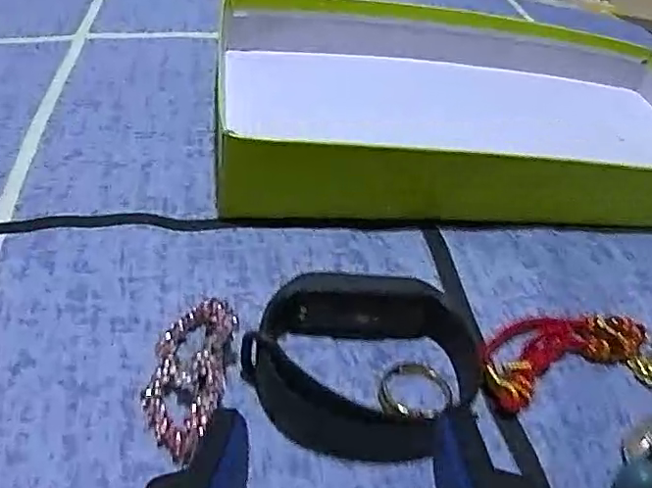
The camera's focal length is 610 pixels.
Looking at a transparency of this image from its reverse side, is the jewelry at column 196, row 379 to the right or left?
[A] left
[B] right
B
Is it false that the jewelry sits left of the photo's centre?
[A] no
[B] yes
A
